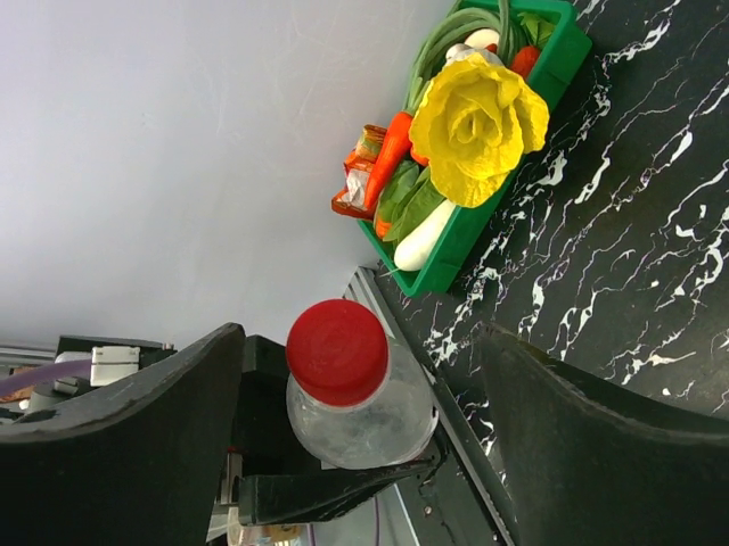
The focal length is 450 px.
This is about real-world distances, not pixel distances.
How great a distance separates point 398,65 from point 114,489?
69.2cm

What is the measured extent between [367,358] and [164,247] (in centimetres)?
68.9

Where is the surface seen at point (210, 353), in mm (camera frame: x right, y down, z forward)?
(-42, 20, 117)

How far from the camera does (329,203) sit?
766mm

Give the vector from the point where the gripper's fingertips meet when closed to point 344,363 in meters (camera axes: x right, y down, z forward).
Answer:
(-0.005, 0.006, -0.019)

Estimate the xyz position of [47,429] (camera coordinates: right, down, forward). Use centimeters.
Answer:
(-4.7, 2.2, 6.5)

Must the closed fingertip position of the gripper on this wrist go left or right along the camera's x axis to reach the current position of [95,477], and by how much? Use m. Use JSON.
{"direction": "left", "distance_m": 0.040}

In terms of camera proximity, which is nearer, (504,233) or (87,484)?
(87,484)

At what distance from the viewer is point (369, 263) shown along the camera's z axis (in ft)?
2.847

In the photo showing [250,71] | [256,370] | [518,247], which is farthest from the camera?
[250,71]

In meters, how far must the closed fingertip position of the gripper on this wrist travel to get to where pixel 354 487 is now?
0.138

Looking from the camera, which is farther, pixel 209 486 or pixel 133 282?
pixel 133 282

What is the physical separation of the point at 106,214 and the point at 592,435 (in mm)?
745

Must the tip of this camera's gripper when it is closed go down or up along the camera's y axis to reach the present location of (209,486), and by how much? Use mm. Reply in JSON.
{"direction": "down", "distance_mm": 35}

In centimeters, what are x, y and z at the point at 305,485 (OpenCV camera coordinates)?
(-3.3, 10.9, 23.3)

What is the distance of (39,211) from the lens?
0.638 metres

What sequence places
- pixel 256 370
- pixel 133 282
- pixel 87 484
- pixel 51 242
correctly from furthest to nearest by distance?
pixel 133 282 → pixel 51 242 → pixel 256 370 → pixel 87 484

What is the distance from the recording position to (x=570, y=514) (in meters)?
0.085

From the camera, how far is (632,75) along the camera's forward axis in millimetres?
436

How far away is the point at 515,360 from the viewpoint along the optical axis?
11.4cm

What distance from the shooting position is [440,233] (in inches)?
22.23

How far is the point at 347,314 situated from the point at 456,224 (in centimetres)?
43.0

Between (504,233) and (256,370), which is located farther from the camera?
(504,233)

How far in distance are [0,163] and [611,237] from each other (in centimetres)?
75.1

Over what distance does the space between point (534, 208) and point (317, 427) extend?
1.384 ft

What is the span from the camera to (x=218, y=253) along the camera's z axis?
76.3 centimetres

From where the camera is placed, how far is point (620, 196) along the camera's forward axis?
0.424m
